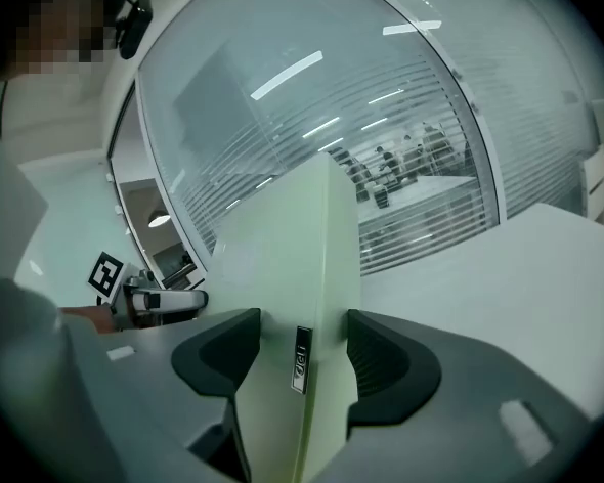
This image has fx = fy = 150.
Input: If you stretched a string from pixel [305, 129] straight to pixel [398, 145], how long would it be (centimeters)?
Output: 24.1 cm.
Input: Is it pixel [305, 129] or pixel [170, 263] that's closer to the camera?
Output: Pixel [305, 129].
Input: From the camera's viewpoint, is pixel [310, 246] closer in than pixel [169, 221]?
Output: Yep.
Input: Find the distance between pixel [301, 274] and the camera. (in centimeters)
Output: 9.8 cm.
